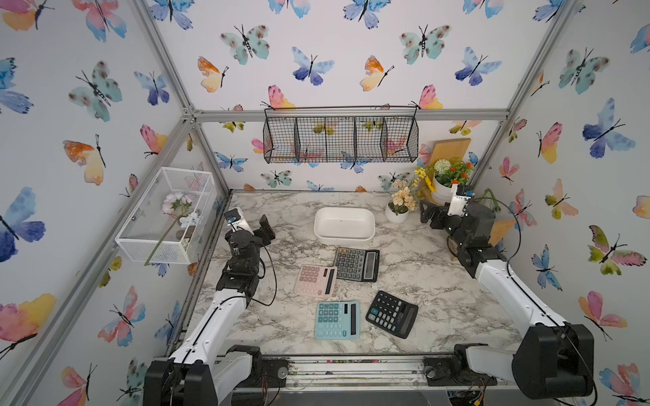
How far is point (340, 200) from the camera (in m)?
1.20
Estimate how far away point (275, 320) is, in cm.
85.4
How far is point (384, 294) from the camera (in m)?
0.90
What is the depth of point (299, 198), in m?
1.22
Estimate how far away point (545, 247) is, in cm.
81.5
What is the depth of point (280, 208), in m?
1.17
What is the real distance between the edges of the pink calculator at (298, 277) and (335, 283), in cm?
14.4
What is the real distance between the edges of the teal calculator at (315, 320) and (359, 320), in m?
0.14
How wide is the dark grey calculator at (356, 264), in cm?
17.0
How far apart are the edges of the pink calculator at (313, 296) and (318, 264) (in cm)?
11.7
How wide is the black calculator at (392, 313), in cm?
14.2
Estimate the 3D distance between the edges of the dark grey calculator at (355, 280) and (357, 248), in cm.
12.6
